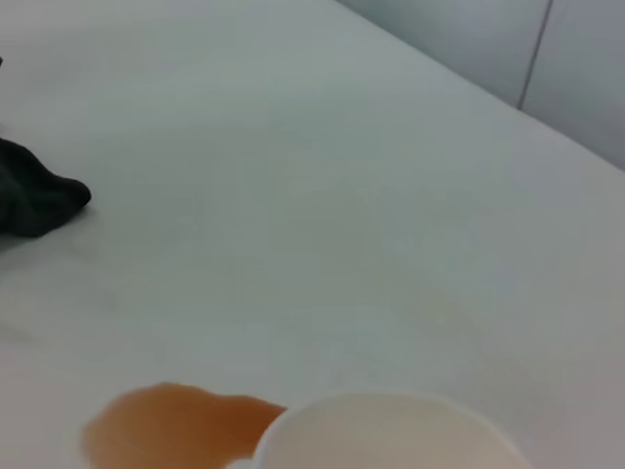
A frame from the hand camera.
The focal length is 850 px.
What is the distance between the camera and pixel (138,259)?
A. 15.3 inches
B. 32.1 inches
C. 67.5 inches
A
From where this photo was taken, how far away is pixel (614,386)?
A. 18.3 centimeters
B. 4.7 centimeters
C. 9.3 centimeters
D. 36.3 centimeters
D
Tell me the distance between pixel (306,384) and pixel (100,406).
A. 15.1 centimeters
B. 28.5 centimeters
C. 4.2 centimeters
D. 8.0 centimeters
D
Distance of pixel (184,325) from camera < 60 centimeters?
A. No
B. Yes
B
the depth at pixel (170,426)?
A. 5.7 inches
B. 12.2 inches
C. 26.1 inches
B
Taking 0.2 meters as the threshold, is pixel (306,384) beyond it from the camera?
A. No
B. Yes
B
